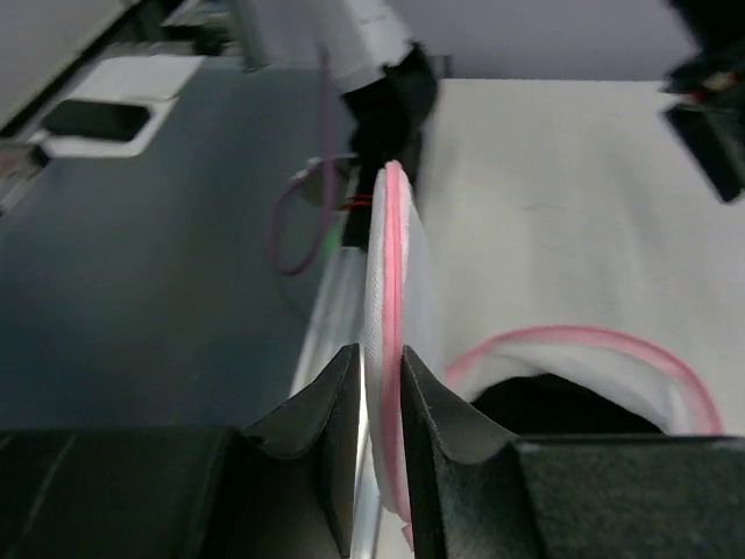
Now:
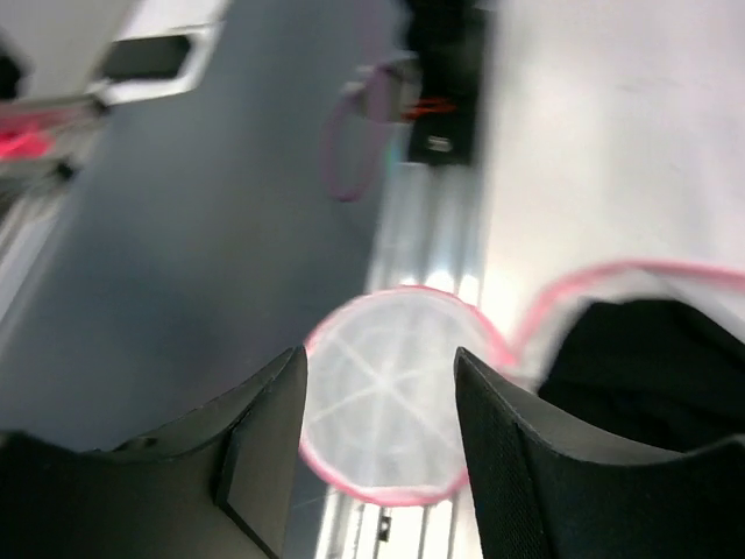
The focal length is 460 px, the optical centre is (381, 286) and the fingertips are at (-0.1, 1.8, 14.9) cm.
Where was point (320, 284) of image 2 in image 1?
[255, 350]
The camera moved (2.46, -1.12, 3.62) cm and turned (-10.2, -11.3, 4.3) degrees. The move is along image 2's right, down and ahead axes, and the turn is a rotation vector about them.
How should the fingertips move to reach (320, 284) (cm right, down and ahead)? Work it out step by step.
In image 1: (255, 350)
Lens distortion: small
Without the rotation = (255, 350) rotated by (10.2, 11.3, -4.3) degrees = (351, 272)
Parallax in x = 351 - 320 = 31 px
Pixels from centre = 351 - 381 = -30 px
Depth = (focal length * move right - pixels from centre * move ahead) / parallax = (460 * 2.46 - (-30) * 3.62) / 31 = (1131.6 - (-108.6)) / 31 = 1240.2 / 31 = 40.0 cm
Right of the camera = (x - centre x) * depth / focal length = (320 - 381) * 40.0 / 460 = -5.3 cm
Down from the camera = (y - centre y) * depth / focal length = (284 - 286) * 40.0 / 460 = -0.2 cm
From the fingertips = (right, down, depth) - fingertips = (-5.3, -0.2, 40.0) - (-0.1, 1.8, 14.9) = (-5.2, -2.0, 25.1) cm
Would the fingertips close on that exact spot? no
